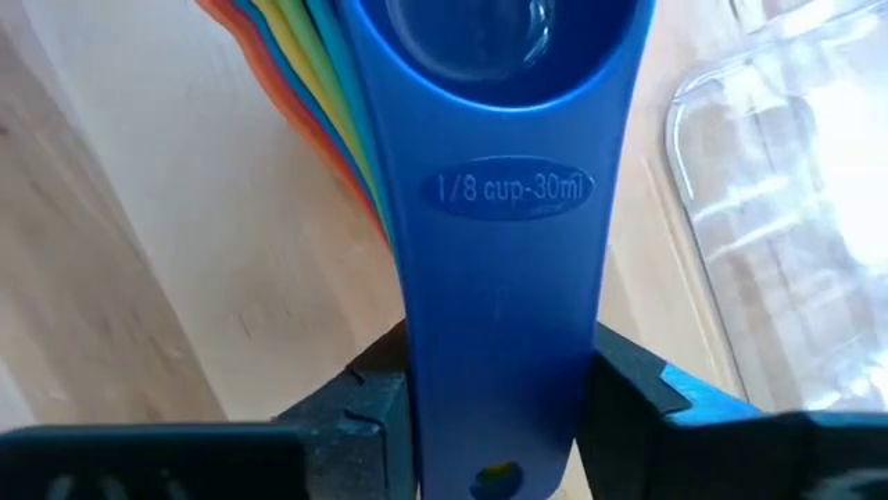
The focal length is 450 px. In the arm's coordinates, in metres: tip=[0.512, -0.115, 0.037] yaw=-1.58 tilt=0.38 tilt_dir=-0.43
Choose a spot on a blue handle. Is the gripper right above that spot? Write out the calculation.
Blue handle: pixel (501, 140)
Going straight down, the gripper lands at: (494, 328)
Gap right in the picture ~ -0.011 m
Gap up in the picture ~ 0.035 m
Picture right, in the arm's axes = (cos(yaw), sin(yaw)) = (cos(-1.58), sin(-1.58)) = (-0.009, -1.000)
Picture up, in the arm's axes = (-sin(yaw), cos(yaw)) = (1.000, -0.009)
Move = gap right * picture right + gap up * picture up = -0.011 * (-0.009, -1.000) + 0.035 * (1.000, -0.009) = (0.035, 0.011) m
Target = tip + move = (0.512, -0.115) + (0.035, 0.011) = (0.547, -0.104) m
Length of the move = sqrt(0.035**2 + 0.011**2) = 0.037 m
Lined up (within 0.02 m)? 0.037 >= 0.02, so no
